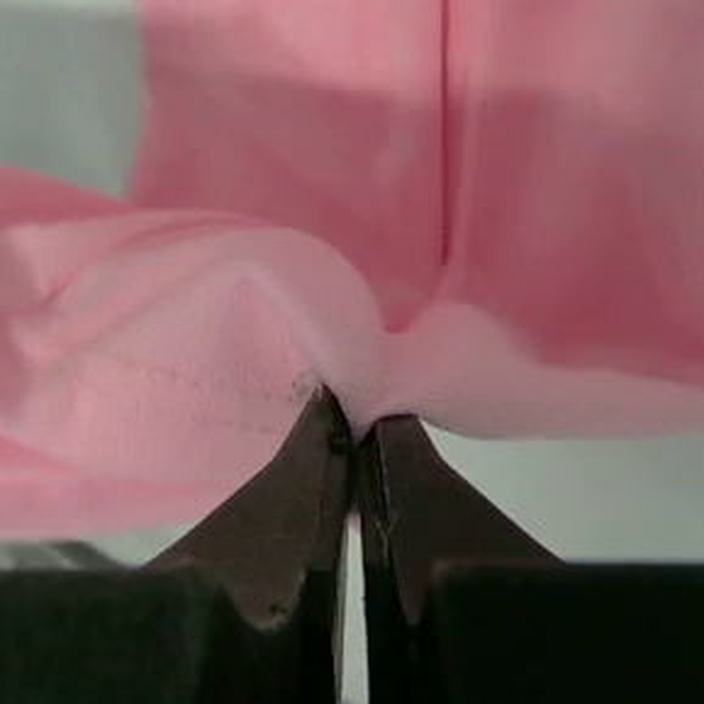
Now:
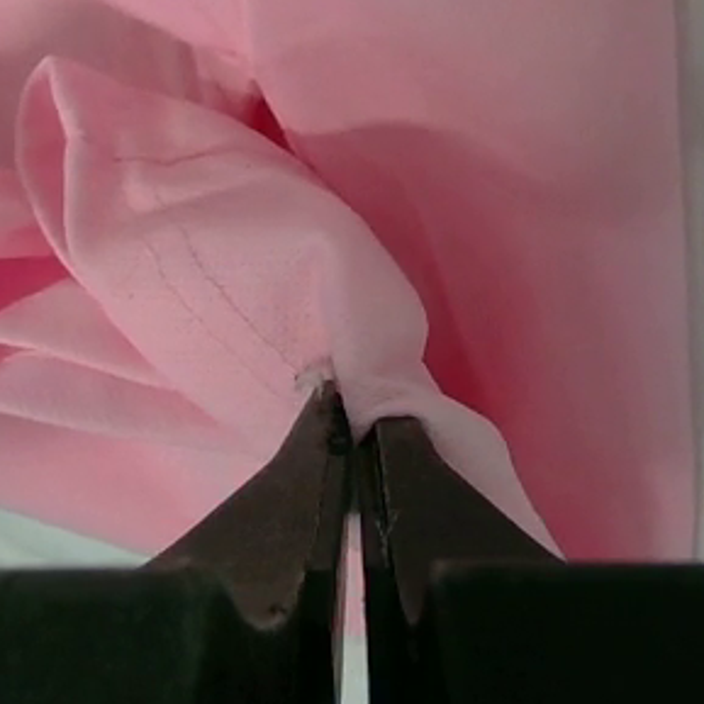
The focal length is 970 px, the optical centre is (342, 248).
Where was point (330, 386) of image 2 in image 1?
on the gripper
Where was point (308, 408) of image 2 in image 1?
on the gripper
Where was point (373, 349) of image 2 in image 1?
moved
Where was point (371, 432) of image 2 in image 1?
on the gripper
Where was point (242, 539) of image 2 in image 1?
on the gripper
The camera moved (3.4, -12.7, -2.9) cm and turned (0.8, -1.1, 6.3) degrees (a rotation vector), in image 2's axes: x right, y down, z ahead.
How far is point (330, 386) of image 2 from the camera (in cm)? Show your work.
Match in image 1: it moves with the camera, so can't triangulate
Depth by eye ≈ 14.3 cm
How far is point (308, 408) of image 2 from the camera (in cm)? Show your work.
Match in image 1: it moves with the camera, so can't triangulate
Depth by eye ≈ 13.2 cm
